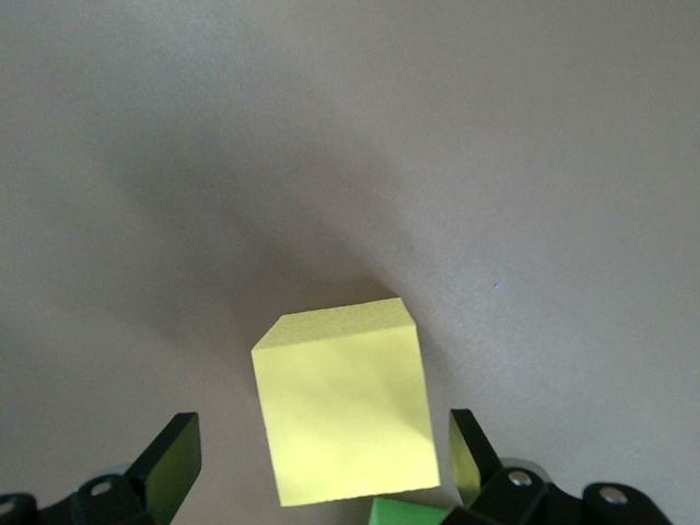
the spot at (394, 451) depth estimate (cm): 15
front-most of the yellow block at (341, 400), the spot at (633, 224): yellow block at (341, 400)
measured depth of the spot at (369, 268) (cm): 21
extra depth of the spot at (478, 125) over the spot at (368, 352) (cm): 5
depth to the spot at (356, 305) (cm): 21
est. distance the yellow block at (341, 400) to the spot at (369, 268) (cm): 7
